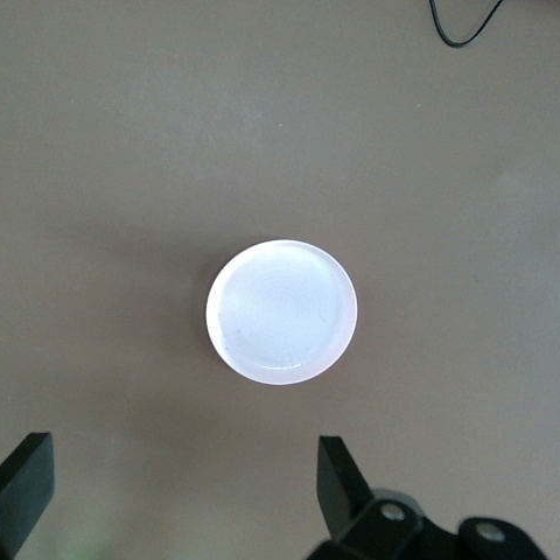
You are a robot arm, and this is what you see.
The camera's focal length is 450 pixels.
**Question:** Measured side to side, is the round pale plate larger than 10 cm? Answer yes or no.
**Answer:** Yes

